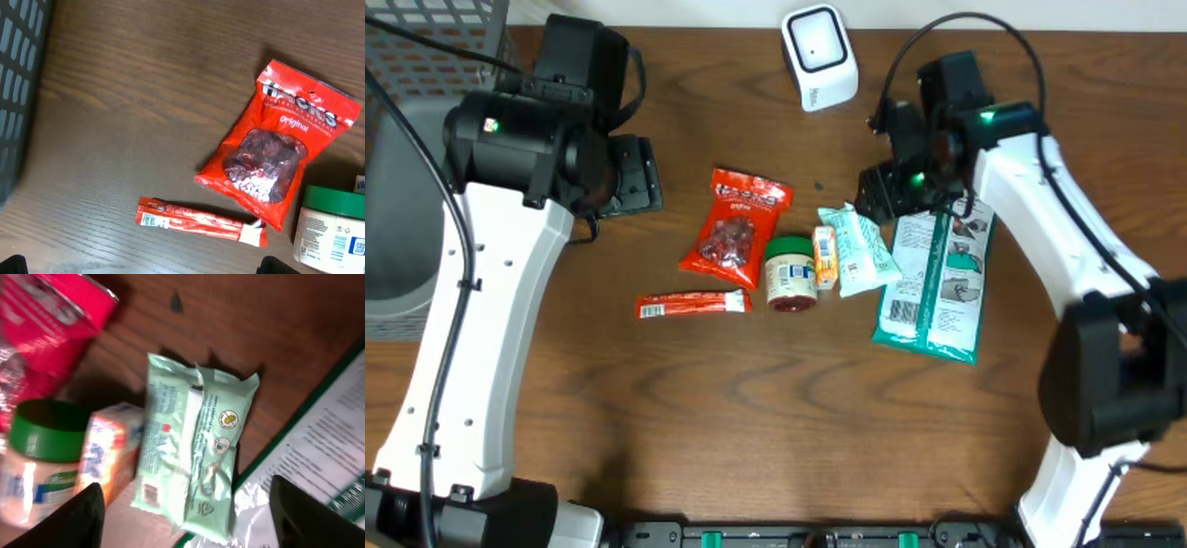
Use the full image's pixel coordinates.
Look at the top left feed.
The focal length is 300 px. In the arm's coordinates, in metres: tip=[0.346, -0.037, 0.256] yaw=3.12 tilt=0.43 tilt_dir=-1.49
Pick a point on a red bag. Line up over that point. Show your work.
Red bag: pixel (277, 143)
Where the gripper would land: (148, 187)
Error right in the image ≈ 0.137 m
Error up in the image ≈ 0.053 m
Image right, in the arm's axes = (cos(yaw), sin(yaw)) = (cos(3.12), sin(3.12)) = (-1.000, 0.022)
Image up, in the arm's axes = (-sin(yaw), cos(yaw)) = (-0.022, -1.000)
Move = error right * image right + error up * image up = 0.137 * (-1.000, 0.022) + 0.053 * (-0.022, -1.000) = (-0.138, -0.050) m
New position = tip + move = (0.346, -0.037) + (-0.138, -0.050) = (0.208, -0.087) m
Distance to move = sqrt((-0.138)^2 + (-0.050)^2) = 0.147 m
Already lined up (within 0.02 m)? 0.147 >= 0.02, so no
